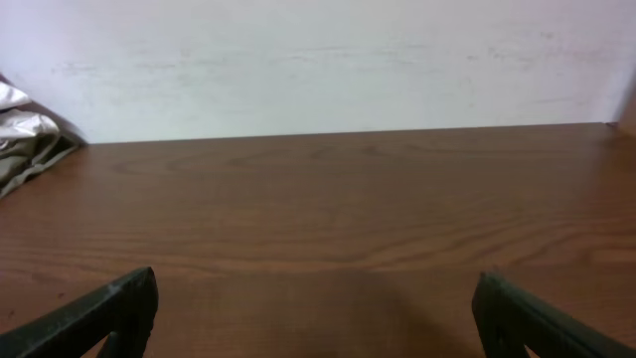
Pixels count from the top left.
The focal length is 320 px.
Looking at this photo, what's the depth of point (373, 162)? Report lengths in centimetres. Estimated at 49.7 centimetres.
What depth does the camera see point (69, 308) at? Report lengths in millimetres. 70 millimetres from the camera.
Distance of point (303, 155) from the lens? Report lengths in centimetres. Looks like 52.7 centimetres.
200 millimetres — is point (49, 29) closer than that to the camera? no
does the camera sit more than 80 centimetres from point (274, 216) no
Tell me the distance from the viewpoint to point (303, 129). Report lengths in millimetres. About 599 millimetres from the camera.
